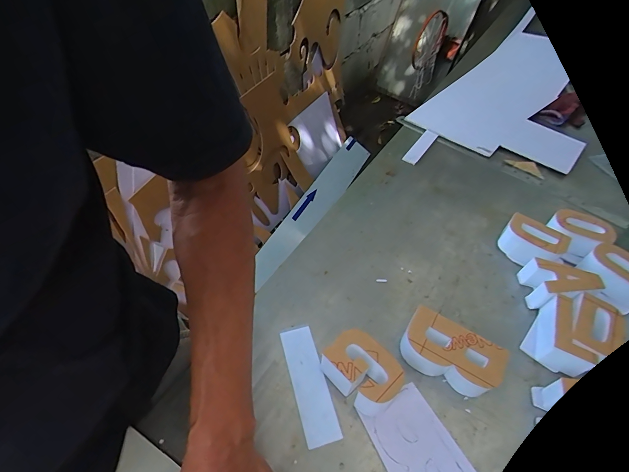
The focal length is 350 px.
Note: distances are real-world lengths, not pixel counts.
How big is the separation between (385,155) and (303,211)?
869 mm

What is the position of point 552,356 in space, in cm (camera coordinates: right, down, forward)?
(28.6, 14.5, 41.7)

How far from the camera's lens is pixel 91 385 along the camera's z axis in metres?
0.26

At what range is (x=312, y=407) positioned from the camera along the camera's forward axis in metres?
0.39

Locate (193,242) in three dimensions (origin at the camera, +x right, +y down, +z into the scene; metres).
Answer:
(-0.107, 0.005, 0.305)

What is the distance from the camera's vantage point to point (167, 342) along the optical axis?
0.40 m

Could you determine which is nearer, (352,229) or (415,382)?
(415,382)

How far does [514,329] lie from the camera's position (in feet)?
1.50

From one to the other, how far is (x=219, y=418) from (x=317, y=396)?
0.14m

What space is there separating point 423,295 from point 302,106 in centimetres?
132.5

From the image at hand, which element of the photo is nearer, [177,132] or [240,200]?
[177,132]

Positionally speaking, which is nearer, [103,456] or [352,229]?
[103,456]

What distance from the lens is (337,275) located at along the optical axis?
501 millimetres

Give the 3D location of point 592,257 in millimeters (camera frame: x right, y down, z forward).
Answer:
(421, 33, 525)

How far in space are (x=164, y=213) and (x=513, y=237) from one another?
0.96 metres

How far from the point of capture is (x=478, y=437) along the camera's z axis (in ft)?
1.23

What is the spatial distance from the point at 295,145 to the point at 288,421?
1.33m

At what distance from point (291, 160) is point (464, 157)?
36.03 inches

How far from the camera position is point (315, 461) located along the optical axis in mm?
353

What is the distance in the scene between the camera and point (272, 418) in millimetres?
377

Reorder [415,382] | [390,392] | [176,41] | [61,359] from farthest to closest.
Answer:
1. [415,382]
2. [390,392]
3. [61,359]
4. [176,41]

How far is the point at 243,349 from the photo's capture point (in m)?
0.31

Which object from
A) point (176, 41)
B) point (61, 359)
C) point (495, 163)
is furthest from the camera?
point (495, 163)
